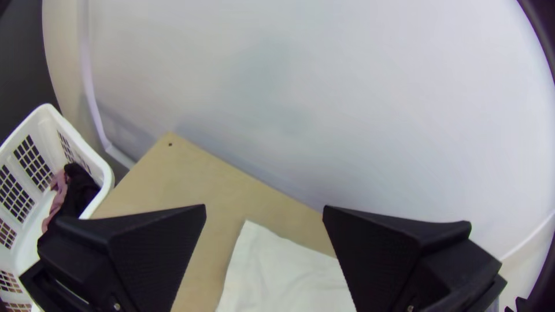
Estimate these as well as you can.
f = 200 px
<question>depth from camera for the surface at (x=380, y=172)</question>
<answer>About 31.0 cm from the camera.</answer>
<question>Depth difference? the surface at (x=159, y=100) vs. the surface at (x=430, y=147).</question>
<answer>Estimated 13.5 cm.</answer>
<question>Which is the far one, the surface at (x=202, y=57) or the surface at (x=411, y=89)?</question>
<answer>The surface at (x=202, y=57) sits farther back.</answer>
